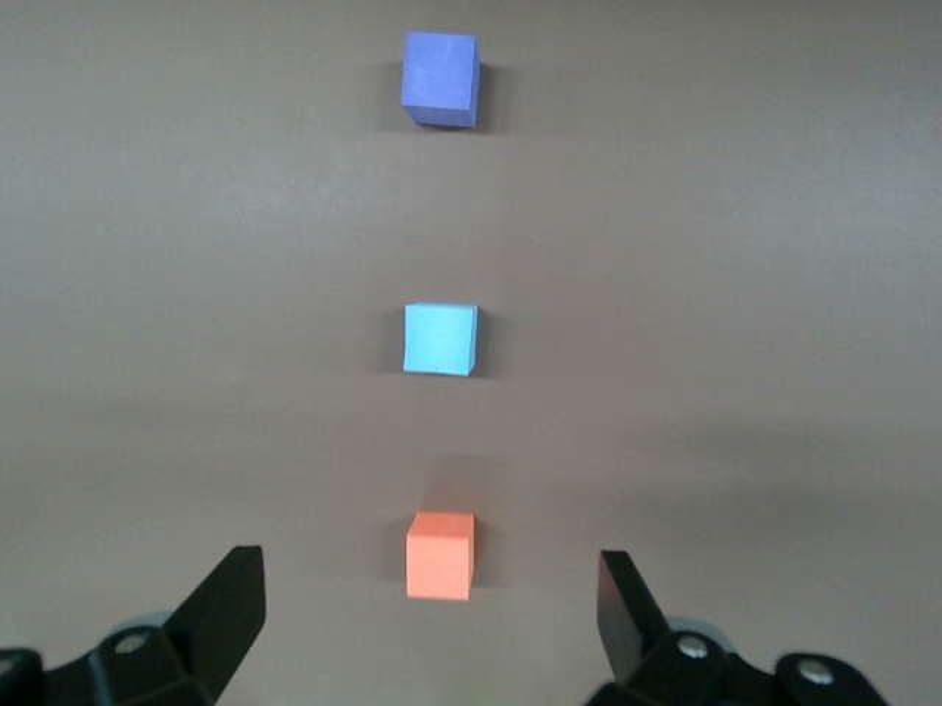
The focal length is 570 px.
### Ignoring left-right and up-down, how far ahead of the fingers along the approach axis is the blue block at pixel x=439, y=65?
35.4 cm

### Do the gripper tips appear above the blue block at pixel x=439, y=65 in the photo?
no

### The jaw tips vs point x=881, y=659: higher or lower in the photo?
higher

